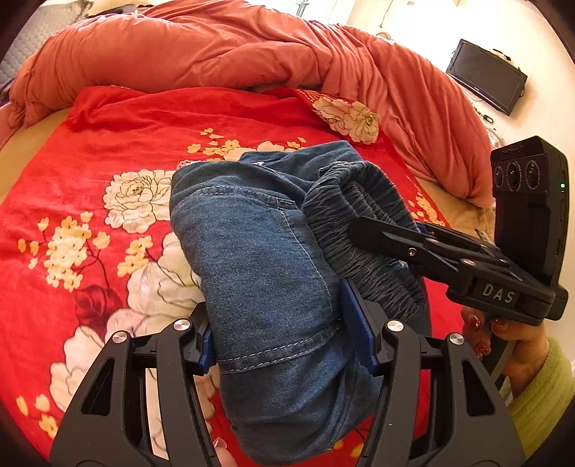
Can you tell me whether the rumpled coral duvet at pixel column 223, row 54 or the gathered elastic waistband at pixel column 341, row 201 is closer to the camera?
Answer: the gathered elastic waistband
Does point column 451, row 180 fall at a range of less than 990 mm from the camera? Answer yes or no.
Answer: yes
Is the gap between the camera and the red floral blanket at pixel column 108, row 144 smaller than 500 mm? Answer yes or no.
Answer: yes
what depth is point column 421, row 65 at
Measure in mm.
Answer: around 379 mm
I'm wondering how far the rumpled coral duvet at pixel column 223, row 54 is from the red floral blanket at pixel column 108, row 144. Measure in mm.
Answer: around 310 mm
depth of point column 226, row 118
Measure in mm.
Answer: around 379 mm
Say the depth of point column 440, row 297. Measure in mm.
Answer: around 240 mm
